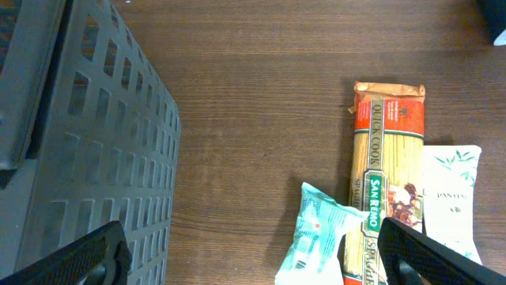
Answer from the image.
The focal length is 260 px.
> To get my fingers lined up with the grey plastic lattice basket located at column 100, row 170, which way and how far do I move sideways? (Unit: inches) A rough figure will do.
4 in left
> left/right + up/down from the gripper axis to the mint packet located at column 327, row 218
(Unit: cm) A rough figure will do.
9 cm right, then 14 cm down
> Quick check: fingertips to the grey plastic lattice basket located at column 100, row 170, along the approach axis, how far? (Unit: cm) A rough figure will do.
approx. 7 cm
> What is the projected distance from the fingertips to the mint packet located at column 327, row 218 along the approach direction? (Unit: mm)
approx. 165 mm
